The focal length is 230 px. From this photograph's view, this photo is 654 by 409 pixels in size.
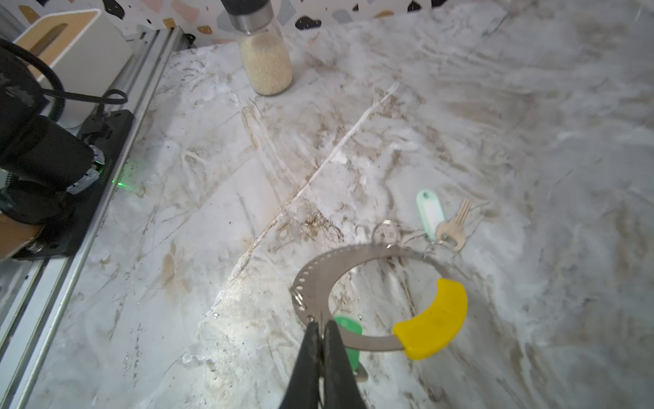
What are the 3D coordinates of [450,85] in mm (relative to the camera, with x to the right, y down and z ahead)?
(164, -139, 291)

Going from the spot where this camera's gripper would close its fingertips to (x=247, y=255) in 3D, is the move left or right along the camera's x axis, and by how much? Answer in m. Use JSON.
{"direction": "left", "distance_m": 0.071}

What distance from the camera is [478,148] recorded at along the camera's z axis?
246 mm

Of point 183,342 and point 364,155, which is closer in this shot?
point 183,342

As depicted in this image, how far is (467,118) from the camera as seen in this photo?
0.265 meters

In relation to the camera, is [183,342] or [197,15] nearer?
[183,342]

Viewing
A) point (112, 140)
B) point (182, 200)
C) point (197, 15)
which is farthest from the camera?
point (197, 15)

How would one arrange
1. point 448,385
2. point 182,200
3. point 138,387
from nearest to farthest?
point 448,385, point 138,387, point 182,200

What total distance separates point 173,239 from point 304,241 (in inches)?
5.53

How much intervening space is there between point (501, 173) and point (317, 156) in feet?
0.625

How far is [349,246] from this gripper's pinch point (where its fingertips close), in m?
0.125

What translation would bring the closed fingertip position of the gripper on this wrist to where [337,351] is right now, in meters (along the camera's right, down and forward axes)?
(0.006, -0.005, -0.019)

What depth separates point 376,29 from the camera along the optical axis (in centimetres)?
36.4

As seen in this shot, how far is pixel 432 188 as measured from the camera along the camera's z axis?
23.2cm

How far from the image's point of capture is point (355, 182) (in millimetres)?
246

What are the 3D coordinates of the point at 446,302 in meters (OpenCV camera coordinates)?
(0.086, 0.065, 0.158)

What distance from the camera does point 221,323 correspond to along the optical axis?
0.655ft

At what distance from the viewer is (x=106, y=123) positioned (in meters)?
0.321

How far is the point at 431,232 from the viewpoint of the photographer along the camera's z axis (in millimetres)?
213

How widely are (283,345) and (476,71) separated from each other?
1.215 ft

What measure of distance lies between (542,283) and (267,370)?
230 mm

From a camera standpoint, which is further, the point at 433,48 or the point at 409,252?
the point at 433,48

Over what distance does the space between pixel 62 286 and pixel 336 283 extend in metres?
0.281

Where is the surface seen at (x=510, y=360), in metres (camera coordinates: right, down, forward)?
(0.137, 0.107, 0.166)

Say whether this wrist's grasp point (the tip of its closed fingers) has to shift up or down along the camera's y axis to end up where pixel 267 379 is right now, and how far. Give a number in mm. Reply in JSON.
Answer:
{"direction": "down", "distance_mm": 79}

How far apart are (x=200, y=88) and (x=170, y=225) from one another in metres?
0.214

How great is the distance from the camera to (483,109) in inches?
10.56
